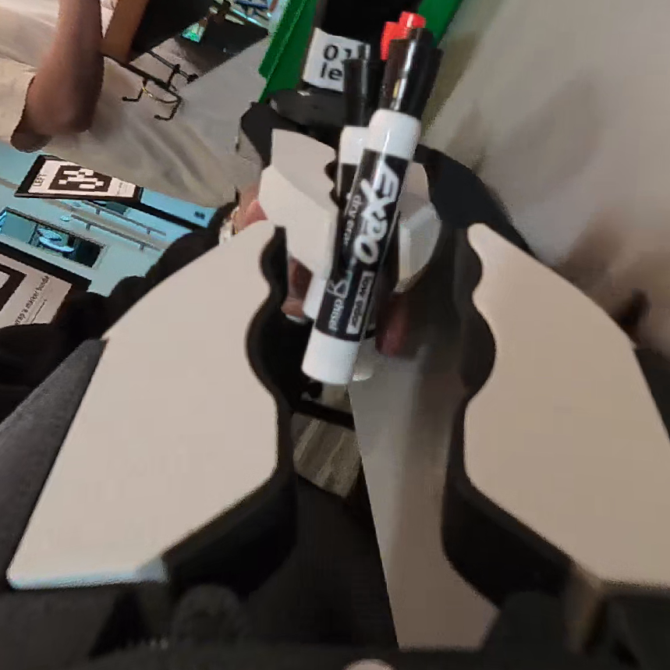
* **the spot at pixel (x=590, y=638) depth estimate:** 69 millimetres
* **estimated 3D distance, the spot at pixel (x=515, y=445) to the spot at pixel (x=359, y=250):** 134 millimetres
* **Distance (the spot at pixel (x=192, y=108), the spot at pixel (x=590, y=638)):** 865 millimetres
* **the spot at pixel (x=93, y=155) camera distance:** 1094 millimetres
